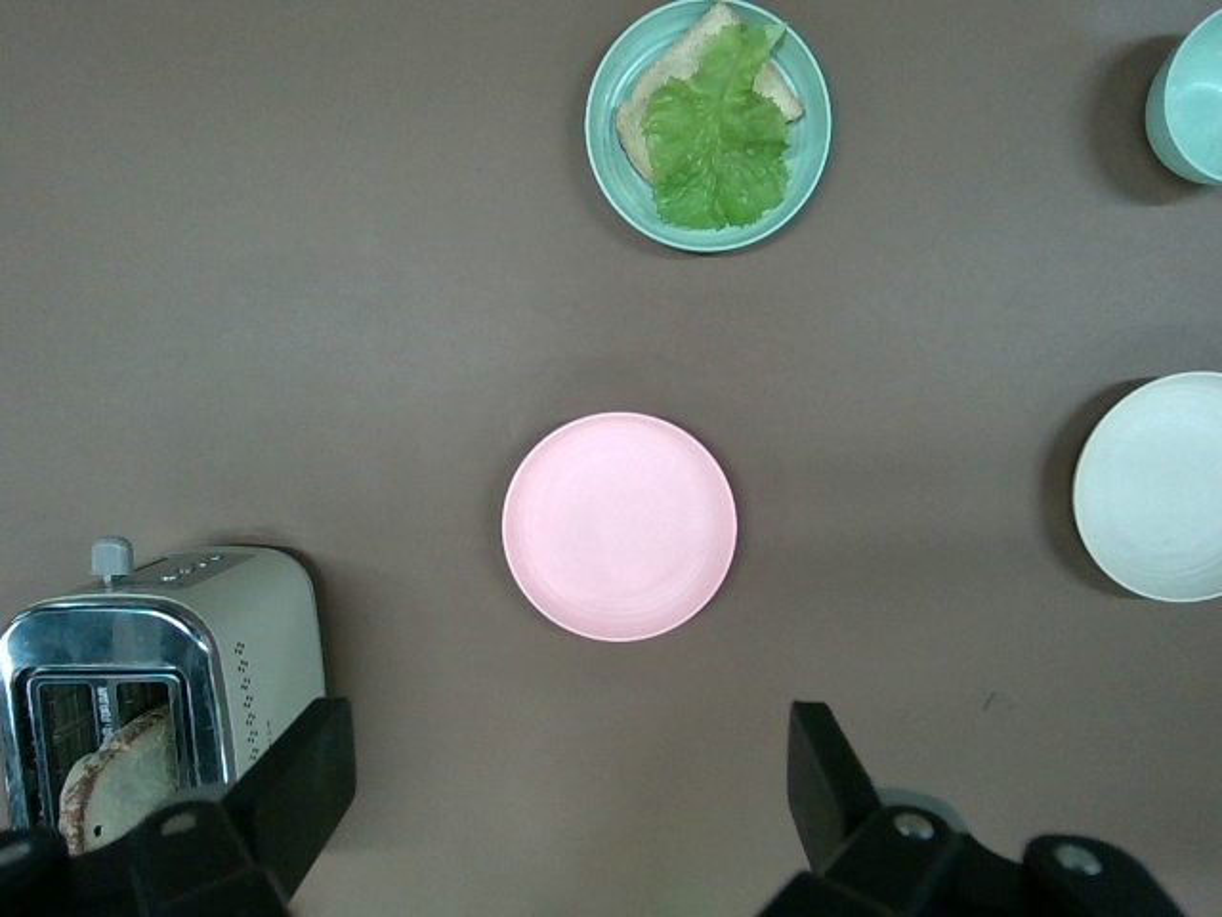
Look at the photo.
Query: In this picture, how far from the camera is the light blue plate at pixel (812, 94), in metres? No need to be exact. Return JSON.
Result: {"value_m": 0.60}
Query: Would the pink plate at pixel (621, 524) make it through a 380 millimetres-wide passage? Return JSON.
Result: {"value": true}
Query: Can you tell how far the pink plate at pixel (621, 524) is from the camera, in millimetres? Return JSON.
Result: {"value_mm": 654}
